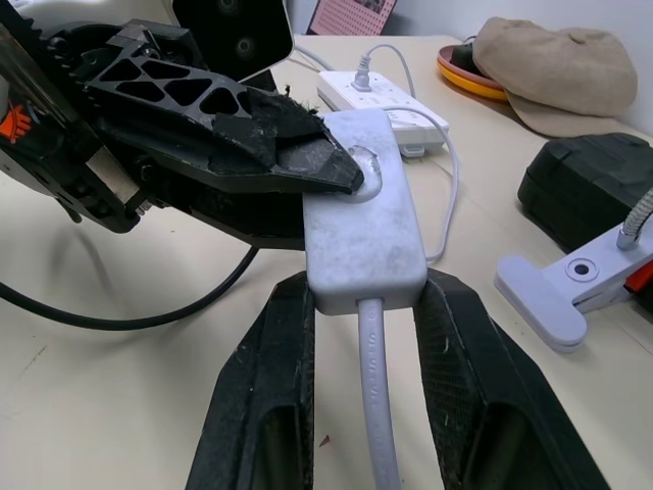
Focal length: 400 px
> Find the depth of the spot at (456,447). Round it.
About 7 cm from the camera.
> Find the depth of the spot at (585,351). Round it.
About 26 cm from the camera.
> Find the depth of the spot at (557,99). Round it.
About 51 cm from the camera.
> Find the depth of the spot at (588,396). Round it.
About 23 cm from the camera.
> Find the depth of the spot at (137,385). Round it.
About 20 cm from the camera.
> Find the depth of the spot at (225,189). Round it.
About 10 cm from the camera.
